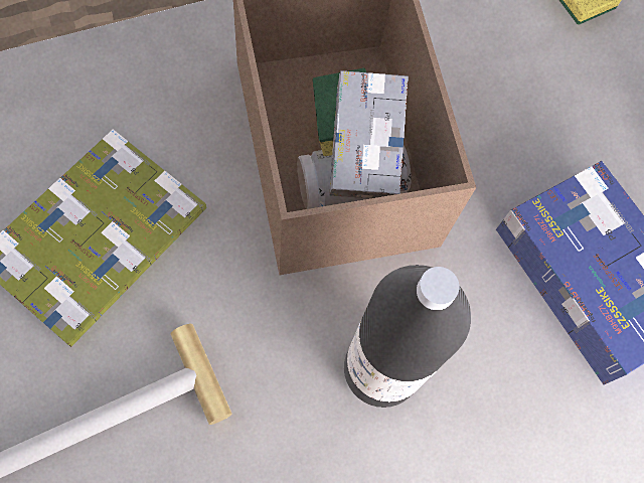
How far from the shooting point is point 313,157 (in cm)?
88.3

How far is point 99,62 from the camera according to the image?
984 mm

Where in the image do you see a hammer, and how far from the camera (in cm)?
(131, 406), 80.5 cm

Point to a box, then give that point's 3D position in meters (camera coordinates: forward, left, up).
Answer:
(587, 265), at (0.859, -0.301, -0.027)

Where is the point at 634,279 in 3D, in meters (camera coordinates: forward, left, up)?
(0.856, -0.354, -0.043)

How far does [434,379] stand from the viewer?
2.830 feet

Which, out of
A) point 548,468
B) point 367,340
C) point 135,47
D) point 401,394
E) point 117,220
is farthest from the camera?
point 135,47

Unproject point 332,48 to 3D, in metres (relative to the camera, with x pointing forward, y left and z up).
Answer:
(1.001, -0.014, 0.255)

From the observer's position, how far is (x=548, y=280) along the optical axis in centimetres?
87.3

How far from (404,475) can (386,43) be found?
1.759ft

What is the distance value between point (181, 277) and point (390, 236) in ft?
0.82

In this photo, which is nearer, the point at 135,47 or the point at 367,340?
the point at 367,340

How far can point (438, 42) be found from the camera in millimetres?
1030

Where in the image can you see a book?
(93, 235)

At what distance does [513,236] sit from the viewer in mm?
901

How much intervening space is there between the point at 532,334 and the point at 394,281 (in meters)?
0.33

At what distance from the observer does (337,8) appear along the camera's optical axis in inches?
36.36

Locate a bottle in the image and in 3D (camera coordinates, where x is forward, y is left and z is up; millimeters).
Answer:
(407, 334), at (613, -69, -75)

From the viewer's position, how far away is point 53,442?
787mm

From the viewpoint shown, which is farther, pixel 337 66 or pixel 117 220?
pixel 337 66

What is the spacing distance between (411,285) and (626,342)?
0.35 meters
